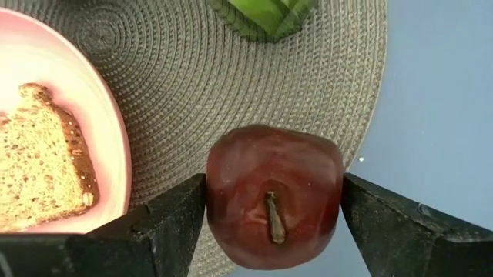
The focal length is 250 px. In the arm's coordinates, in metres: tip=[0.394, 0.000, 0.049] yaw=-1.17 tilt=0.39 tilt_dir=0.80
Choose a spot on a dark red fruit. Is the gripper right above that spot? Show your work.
Dark red fruit: pixel (274, 201)
Where the gripper would land: (271, 182)
Gap right in the picture ≈ 0.003 m
Gap up in the picture ≈ -0.003 m
Picture right, in the arm's axes = (cos(yaw), sin(yaw)) = (cos(-1.17), sin(-1.17)) = (0.390, -0.921)
Picture up, in the arm's axes = (-sin(yaw), cos(yaw)) = (0.921, 0.390)
Move = gap right × picture right + gap up × picture up = 0.003 × (0.390, -0.921) + (-0.003) × (0.921, 0.390) = (-0.002, -0.004) m
Goal = tip + move = (0.394, 0.000) + (-0.002, -0.004) = (0.392, -0.004) m
Distance to move = √((-0.002)² + (-0.004)²) = 0.004 m
Lined up (within 0.02 m)? 0.004 < 0.02, so yes
